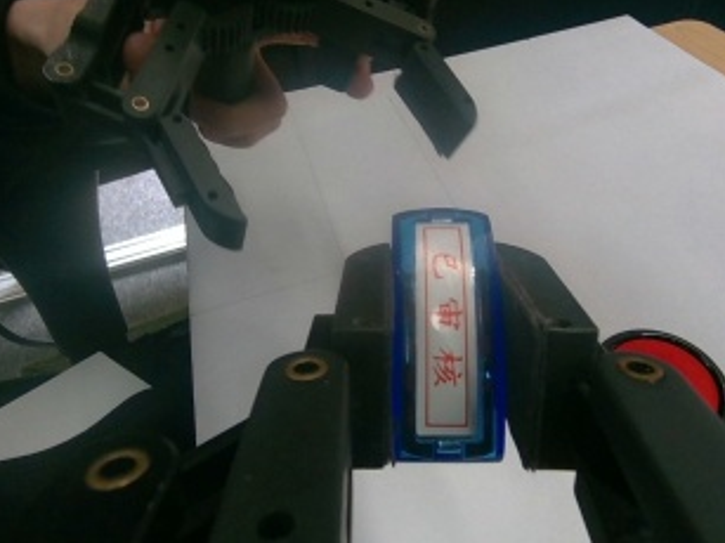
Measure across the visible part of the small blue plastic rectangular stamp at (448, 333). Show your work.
Physical span ≈ 4.6 cm
Endpoints: (447, 211), (450, 459)
Span in the image = √((450 − 447)² + (459 − 211)²) = 248 px
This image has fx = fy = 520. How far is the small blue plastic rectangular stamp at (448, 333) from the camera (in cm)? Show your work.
Depth = focal length × physical span ÷ span in the image = 520 × 4.6 ÷ 248 = 9.6 cm
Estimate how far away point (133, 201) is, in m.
1.476
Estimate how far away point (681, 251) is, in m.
0.340
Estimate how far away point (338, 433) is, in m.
0.059
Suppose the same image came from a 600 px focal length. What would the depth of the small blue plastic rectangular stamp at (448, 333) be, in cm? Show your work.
Depth = focal length × physical span ÷ span in the image = 600 × 4.6 ÷ 248 = 11.1 cm
